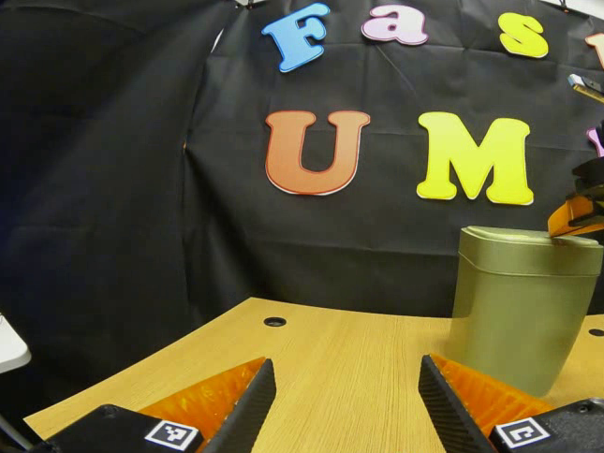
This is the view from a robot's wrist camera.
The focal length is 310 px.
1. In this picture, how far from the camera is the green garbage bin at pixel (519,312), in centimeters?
28.2 centimeters
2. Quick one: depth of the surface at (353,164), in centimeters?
80.8 centimeters
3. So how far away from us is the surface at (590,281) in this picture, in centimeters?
24.3 centimeters
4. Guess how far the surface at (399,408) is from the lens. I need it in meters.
0.329 meters
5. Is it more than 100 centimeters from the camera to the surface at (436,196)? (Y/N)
N
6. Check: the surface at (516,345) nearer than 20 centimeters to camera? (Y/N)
N
